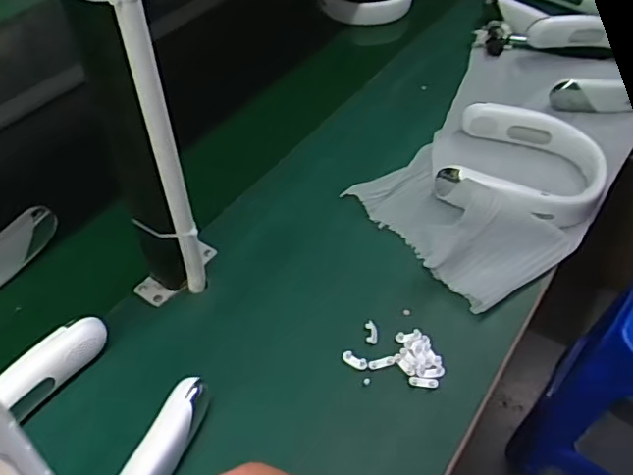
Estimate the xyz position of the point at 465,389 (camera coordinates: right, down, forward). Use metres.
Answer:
(0.151, 0.153, 0.587)

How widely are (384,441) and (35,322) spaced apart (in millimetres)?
422

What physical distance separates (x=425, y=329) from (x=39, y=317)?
0.447 meters

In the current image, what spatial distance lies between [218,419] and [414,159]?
42.4 cm

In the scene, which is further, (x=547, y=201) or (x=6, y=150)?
(x=6, y=150)

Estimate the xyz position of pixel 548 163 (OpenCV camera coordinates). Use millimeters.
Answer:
(309, -99, 774)

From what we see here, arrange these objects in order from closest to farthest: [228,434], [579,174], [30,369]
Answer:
1. [30,369]
2. [228,434]
3. [579,174]

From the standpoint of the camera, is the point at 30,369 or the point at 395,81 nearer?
the point at 30,369

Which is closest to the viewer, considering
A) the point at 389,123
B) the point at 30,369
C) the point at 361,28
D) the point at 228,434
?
the point at 30,369

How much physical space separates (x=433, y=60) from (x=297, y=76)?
27.5 centimetres

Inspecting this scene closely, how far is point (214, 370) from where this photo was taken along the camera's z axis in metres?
0.654

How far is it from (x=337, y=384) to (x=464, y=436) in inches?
5.35

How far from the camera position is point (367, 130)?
2.765ft

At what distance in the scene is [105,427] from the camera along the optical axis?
0.578 m

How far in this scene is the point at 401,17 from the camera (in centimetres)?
105.7

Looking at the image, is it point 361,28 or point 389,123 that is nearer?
point 389,123

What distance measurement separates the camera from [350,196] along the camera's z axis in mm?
765

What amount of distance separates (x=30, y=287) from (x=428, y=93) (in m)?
0.622

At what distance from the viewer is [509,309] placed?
0.643 metres

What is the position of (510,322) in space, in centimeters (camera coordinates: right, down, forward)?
(21.4, 9.3, 63.7)

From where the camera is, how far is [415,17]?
1.099 meters

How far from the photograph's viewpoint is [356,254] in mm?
725

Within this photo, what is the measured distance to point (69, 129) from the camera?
37.31 inches
